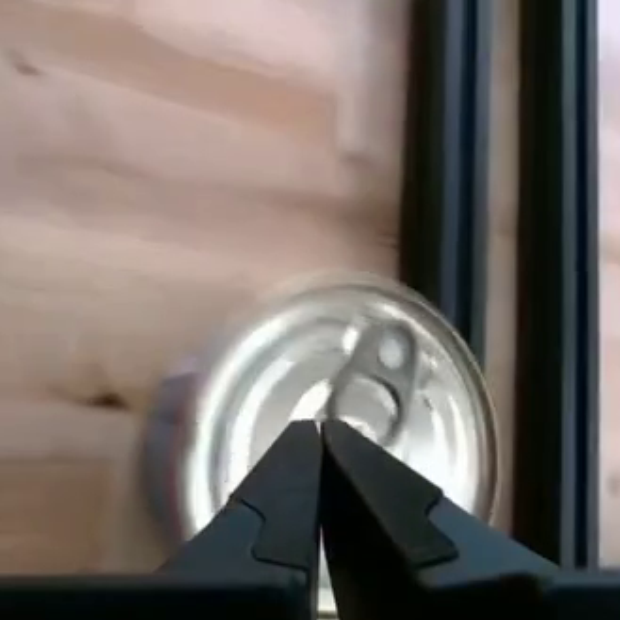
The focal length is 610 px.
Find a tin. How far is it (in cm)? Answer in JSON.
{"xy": [342, 351], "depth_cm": 14.0}
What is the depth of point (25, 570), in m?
0.147
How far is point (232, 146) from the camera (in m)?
0.183
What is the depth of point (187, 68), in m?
0.179
